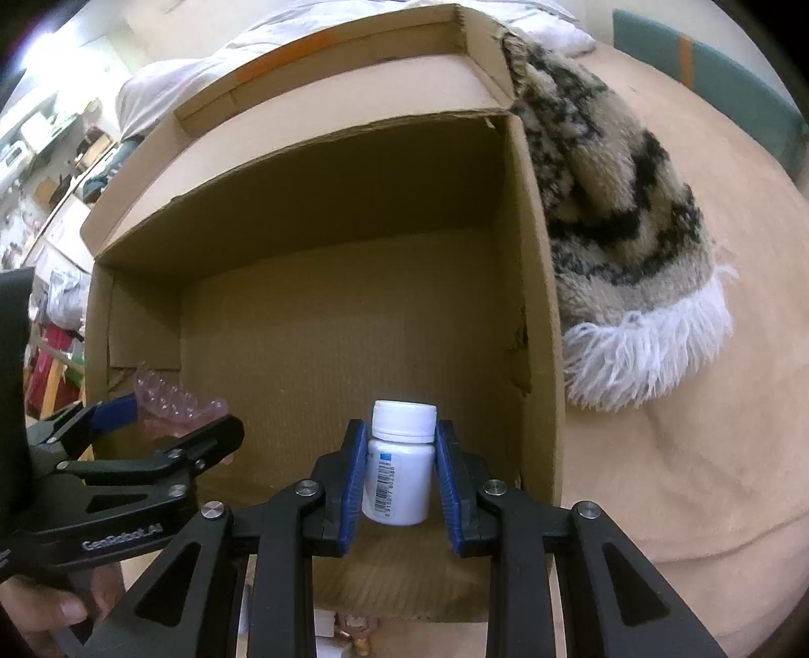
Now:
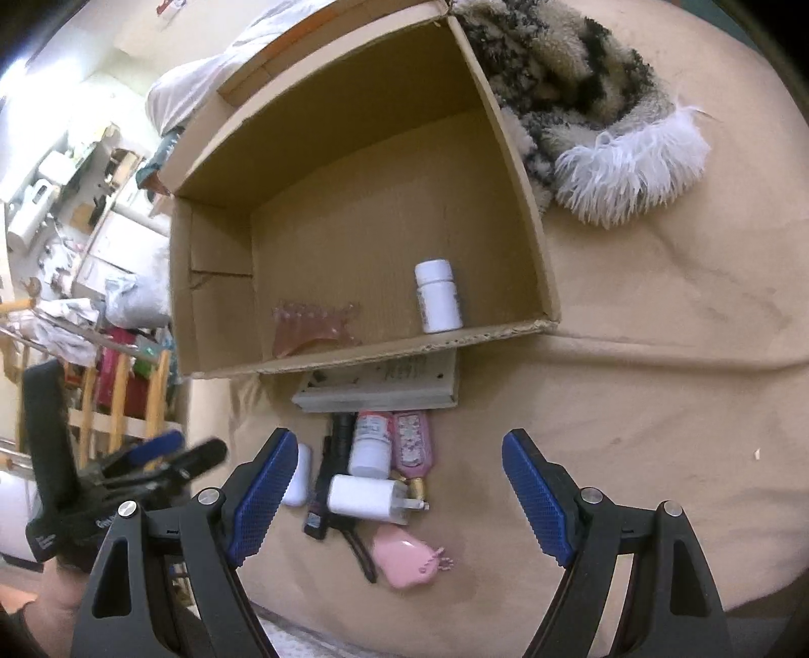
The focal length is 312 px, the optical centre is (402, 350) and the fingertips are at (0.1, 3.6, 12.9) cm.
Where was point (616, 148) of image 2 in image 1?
[642, 330]
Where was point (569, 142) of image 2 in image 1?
[588, 306]
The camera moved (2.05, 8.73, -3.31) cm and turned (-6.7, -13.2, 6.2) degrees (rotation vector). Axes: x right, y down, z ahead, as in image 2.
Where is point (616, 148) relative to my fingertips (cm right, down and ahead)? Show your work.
Same point in image 1: (642, 330)
Lens distortion: too large to triangulate
Depth ≈ 12.9 cm
Right of the camera ≈ 13.4 cm
Down from the camera ≈ -12.8 cm
From the fingertips = (right, down, depth) - fingertips = (13.4, -12.8, 12.9) - (0.1, 3.6, 12.9) = (13.3, -16.4, 0.0) cm
Between the fingers? no
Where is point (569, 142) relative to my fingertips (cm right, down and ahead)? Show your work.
Same point in image 1: (588, 306)
Lens distortion: too large to triangulate
Depth ≈ 15.6 cm
Right of the camera ≈ 11.6 cm
Down from the camera ≈ -14.4 cm
From the fingertips = (right, down, depth) - fingertips = (11.6, -14.4, 15.6) - (0.1, 3.6, 12.9) = (11.5, -18.0, 2.7) cm
Between the fingers? no
